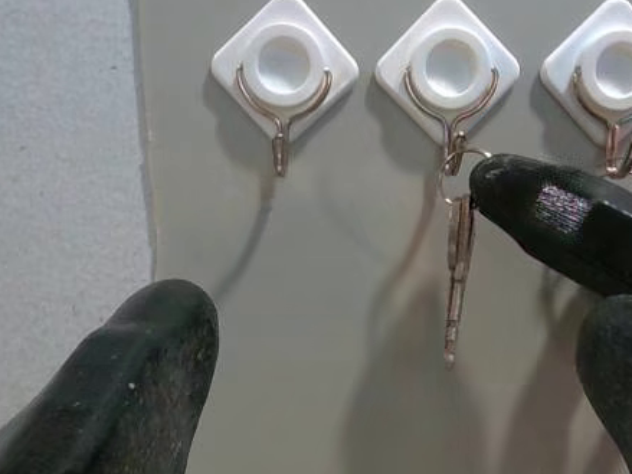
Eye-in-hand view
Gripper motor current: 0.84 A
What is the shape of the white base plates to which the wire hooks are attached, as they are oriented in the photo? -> The white base plates are diamond-shaped with rounded corners.
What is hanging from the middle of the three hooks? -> Keys on a metal ring
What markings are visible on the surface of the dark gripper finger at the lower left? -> Small pale specks
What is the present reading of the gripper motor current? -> 0.84 A
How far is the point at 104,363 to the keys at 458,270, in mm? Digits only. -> 171
